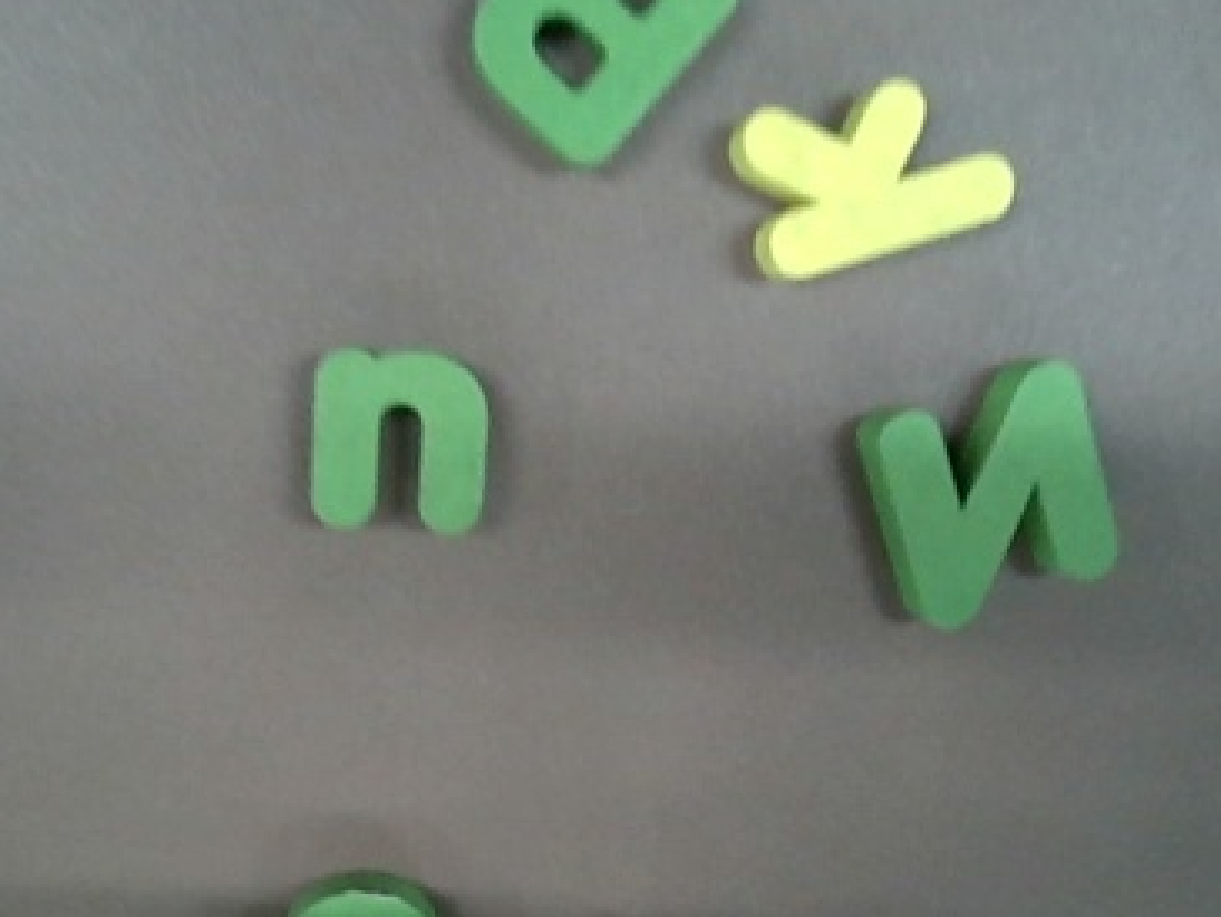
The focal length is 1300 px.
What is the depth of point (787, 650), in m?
0.191
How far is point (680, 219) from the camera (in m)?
0.176
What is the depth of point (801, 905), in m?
0.201
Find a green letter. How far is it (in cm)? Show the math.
Position in the image: (1028, 460)
Opposite edges: (883, 530), (1099, 458)
Apparent size = √((1099 − 883)² + (530 − 458)²) = 228 px
Real size ≈ 3.1 cm
Depth = focal length × real size / apparent size = 1300 × 3.1 / 228 = 17.7 cm
